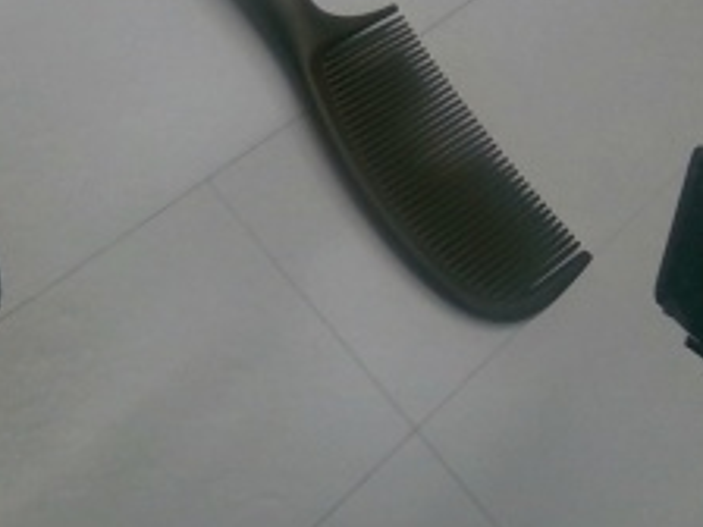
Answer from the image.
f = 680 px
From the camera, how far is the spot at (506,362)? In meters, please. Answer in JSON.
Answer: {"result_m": 0.205}
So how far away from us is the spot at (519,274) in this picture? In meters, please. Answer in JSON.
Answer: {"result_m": 0.213}
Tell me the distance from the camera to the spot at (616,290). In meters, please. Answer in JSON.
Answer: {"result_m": 0.222}
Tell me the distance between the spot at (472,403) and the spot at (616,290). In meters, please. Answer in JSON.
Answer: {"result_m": 0.062}
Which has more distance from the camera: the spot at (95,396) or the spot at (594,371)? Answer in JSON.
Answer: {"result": "spot at (594,371)"}
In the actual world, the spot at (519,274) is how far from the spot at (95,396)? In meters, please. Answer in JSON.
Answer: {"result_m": 0.127}
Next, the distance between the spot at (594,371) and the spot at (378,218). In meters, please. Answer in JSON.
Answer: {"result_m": 0.078}
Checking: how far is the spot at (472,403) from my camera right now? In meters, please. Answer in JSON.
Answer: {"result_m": 0.199}
